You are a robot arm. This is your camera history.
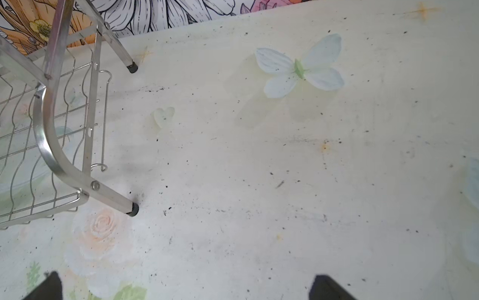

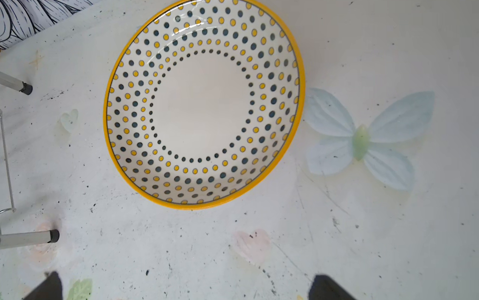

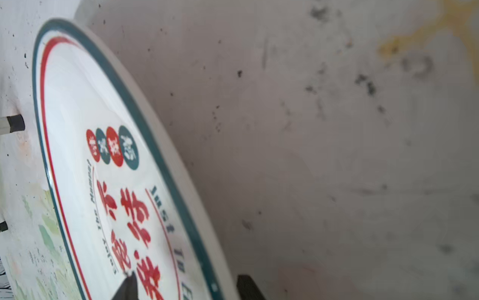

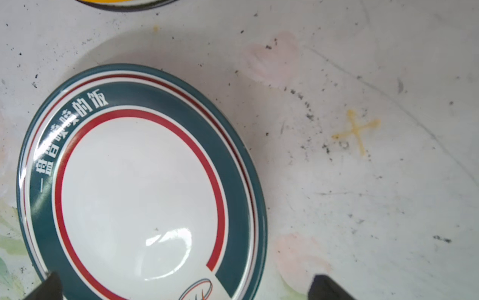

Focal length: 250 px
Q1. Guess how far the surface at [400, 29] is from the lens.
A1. 165 millimetres

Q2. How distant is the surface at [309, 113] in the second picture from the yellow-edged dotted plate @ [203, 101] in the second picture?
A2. 109 millimetres

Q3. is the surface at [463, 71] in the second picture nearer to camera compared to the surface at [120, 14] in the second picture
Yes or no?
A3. yes

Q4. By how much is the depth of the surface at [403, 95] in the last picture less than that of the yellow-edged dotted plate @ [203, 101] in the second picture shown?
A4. 100 millimetres

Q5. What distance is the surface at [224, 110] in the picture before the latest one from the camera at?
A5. 95 millimetres

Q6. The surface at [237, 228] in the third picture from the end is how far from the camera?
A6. 271 millimetres

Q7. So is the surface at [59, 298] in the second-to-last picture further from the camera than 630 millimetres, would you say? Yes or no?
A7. no

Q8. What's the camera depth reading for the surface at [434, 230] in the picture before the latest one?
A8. 75 millimetres

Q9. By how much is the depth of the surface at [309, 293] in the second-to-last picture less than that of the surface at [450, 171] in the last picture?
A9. 74 millimetres

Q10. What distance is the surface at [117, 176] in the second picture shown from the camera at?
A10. 302 millimetres

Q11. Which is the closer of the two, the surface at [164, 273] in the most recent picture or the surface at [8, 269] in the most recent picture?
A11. the surface at [164, 273] in the most recent picture

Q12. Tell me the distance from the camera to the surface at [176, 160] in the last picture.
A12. 174 millimetres

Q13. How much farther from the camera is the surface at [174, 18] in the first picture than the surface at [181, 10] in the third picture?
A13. 331 millimetres

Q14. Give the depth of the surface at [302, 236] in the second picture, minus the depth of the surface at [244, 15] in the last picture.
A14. 89 millimetres

